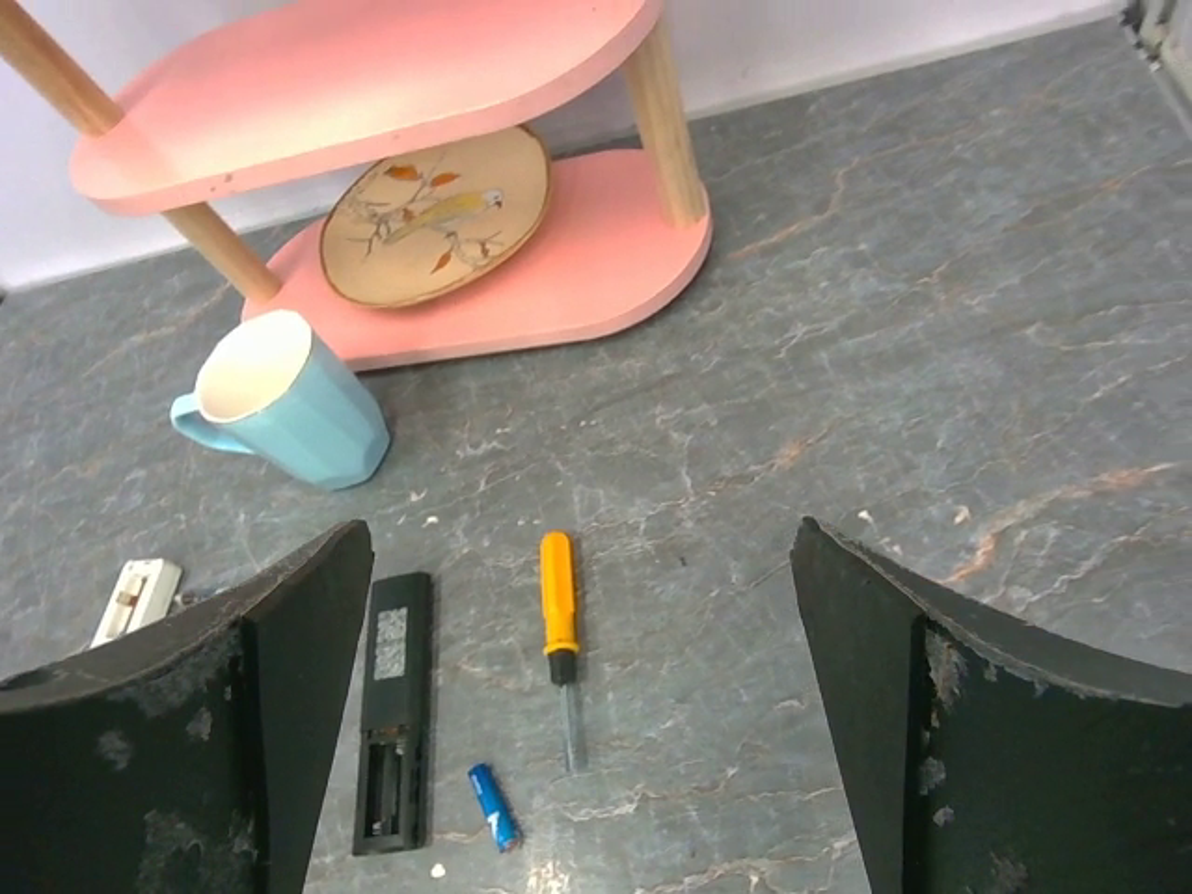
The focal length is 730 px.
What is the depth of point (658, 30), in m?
0.394
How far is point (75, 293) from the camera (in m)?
0.774
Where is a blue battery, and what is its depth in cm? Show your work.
Pixel: (498, 818)
Opposite edges: (477, 764), (511, 849)
Size in pixels = √((511 − 477)² + (849 − 764)²) = 92 px
Real size ≈ 4.4 cm
Depth = focal length × real size ÷ size in pixels = 730 × 4.4 ÷ 92 = 34.9 cm
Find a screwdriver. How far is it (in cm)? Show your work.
Pixel: (561, 650)
Opposite edges: (555, 531), (567, 769)
Size in pixels = √((567 − 555)² + (769 − 531)²) = 238 px
Real size ≈ 12.9 cm
Depth = focal length × real size ÷ size in pixels = 730 × 12.9 ÷ 238 = 39.6 cm
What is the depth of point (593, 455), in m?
0.465
